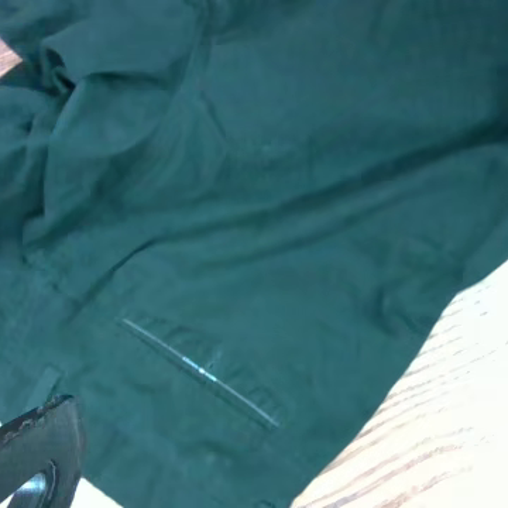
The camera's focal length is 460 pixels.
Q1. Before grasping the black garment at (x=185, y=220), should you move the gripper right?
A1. No

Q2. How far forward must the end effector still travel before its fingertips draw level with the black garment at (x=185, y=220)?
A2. 22.0 centimeters

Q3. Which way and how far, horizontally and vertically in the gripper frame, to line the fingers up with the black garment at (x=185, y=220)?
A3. Left: 8.7 centimeters and down: 3.8 centimeters

